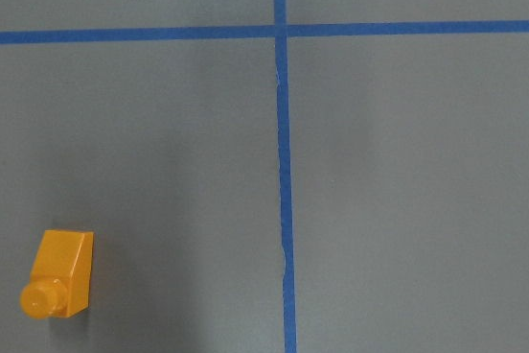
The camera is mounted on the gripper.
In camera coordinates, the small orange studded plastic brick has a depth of 33 centimeters.
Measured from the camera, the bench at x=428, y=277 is 38 centimeters away.
